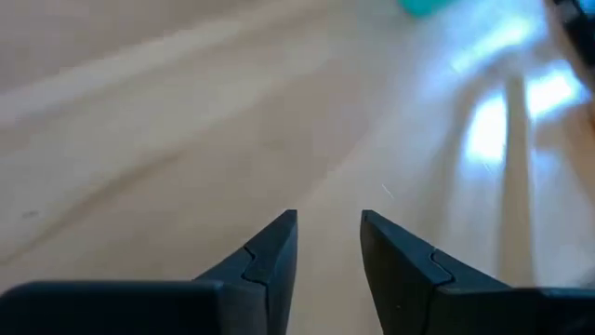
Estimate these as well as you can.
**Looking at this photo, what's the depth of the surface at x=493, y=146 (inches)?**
about 9.7in

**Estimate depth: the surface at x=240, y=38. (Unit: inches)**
about 5.8in

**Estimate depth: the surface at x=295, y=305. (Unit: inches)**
about 5.1in

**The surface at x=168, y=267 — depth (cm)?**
about 10.9cm

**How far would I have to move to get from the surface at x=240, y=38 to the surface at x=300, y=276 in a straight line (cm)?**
about 11.7cm

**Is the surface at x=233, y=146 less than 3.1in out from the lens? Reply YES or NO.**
NO

